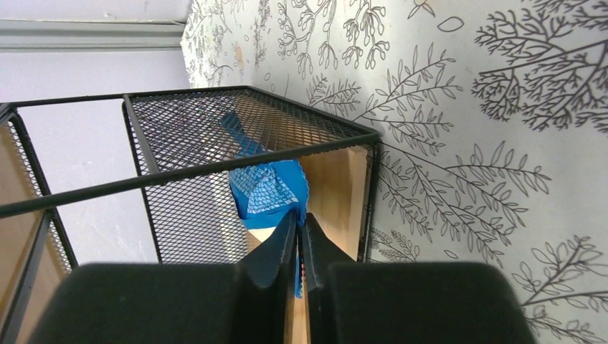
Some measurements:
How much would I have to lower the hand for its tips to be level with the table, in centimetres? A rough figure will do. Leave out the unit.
3

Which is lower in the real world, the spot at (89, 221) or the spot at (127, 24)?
spot at (127, 24)

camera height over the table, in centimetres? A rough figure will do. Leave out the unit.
10

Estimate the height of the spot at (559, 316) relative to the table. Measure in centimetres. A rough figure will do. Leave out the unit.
0

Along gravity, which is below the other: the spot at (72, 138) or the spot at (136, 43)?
spot at (136, 43)

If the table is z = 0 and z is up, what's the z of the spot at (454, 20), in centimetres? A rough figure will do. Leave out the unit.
0

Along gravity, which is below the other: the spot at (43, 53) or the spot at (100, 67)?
spot at (100, 67)

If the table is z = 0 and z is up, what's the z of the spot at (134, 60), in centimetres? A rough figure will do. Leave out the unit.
6

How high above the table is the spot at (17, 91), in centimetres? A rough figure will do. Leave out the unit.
21

